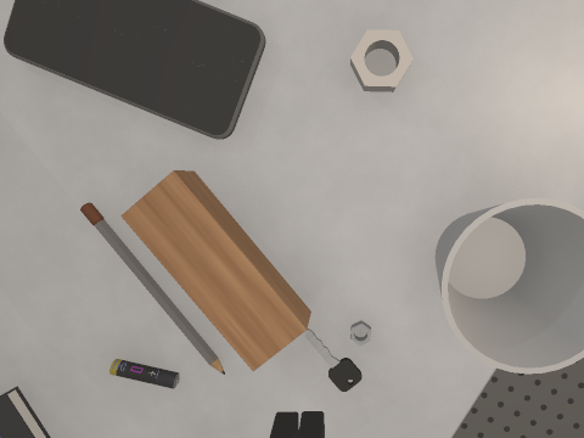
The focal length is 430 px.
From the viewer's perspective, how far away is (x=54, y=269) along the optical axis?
0.307 m

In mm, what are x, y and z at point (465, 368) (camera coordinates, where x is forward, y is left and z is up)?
(279, -116, -99)

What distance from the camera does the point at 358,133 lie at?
272 mm

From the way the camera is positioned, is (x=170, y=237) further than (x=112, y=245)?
No

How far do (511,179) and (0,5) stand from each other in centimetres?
34.4

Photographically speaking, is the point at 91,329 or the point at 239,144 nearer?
the point at 239,144

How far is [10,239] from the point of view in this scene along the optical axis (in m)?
0.308

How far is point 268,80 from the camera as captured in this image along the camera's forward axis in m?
0.275

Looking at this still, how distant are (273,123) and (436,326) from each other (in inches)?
6.70

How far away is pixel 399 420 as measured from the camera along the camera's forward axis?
28.8cm

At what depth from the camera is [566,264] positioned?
0.224 metres

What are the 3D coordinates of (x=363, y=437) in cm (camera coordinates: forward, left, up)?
(29.2, -4.9, -14.9)

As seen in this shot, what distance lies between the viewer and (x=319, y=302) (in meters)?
0.286

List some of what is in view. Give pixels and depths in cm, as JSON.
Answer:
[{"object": "nut", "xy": [365, 337], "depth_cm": 28.1}, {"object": "phone", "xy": [146, 54], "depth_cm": 27.5}, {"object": "cup", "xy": [529, 284], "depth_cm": 25.3}, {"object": "key", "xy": [337, 366], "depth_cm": 28.6}, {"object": "block", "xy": [219, 267], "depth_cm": 25.6}, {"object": "battery", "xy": [145, 374], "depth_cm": 29.6}]

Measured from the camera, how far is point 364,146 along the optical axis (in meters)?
0.272

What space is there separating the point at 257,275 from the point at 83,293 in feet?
0.436

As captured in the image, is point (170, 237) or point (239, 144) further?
point (239, 144)

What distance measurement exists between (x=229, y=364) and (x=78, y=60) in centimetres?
21.8
